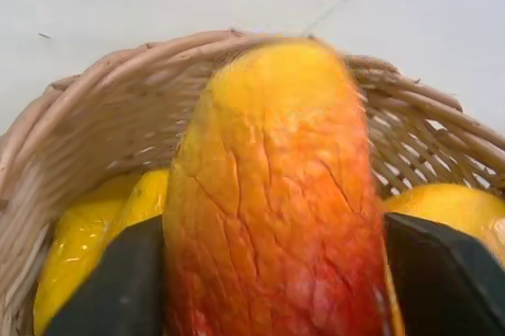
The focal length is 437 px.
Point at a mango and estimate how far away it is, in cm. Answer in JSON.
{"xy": [279, 249], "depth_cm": 7.3}
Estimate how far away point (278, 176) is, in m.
0.075
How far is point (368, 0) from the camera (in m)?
0.380
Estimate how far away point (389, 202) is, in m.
0.172
